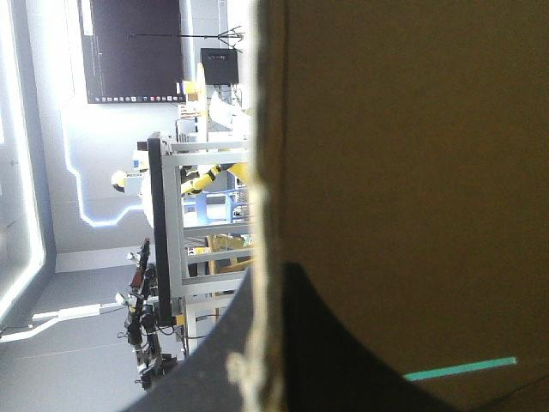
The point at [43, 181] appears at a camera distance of 4.9 m.
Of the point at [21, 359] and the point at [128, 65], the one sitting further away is the point at [128, 65].
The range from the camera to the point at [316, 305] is 0.1 m.
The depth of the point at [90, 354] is 3.5 m.
